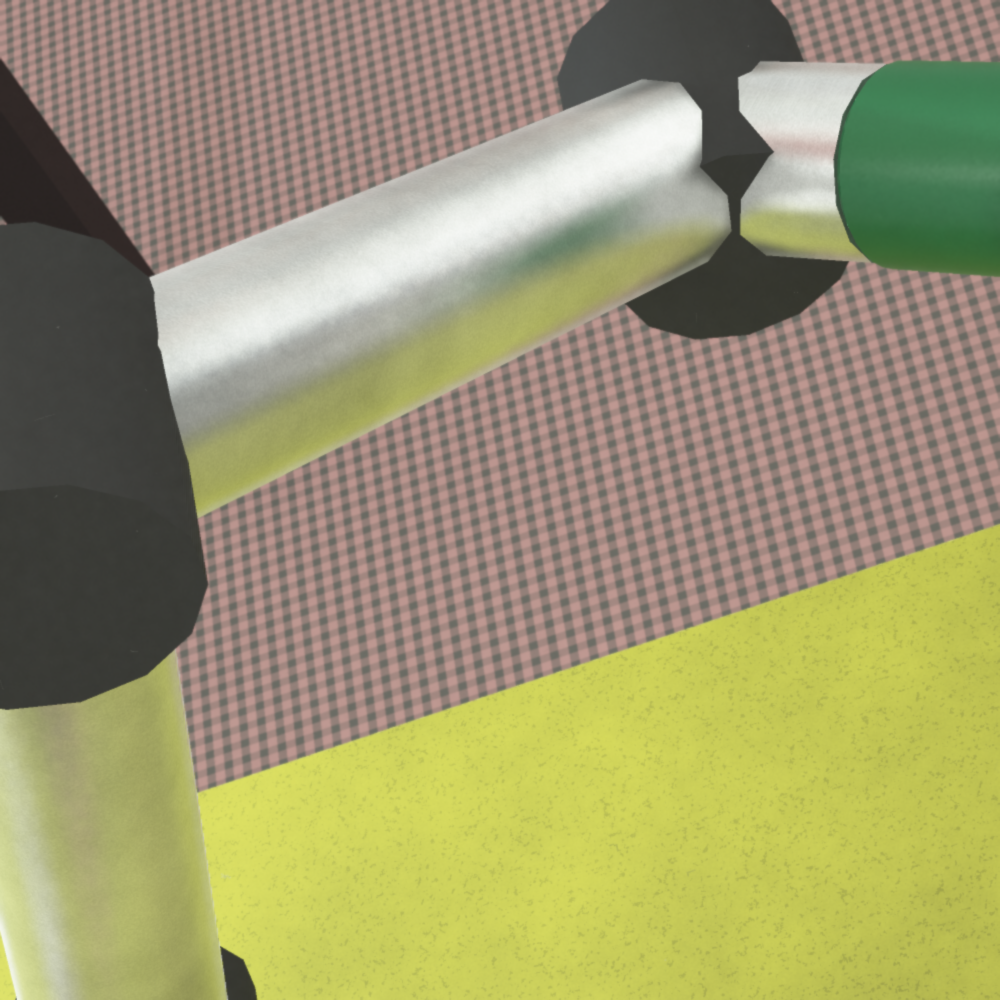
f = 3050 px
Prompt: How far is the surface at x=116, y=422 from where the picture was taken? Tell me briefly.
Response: Somewhere near 68.1 cm.

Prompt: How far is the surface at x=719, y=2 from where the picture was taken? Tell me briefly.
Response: Somewhere near 93.9 cm.

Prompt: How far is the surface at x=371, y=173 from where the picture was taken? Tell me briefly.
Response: Somewhere near 245.7 cm.

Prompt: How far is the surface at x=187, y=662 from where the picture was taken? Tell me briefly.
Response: Somewhere near 222.6 cm.

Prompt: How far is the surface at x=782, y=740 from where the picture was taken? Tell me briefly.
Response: Somewhere near 107.8 cm.

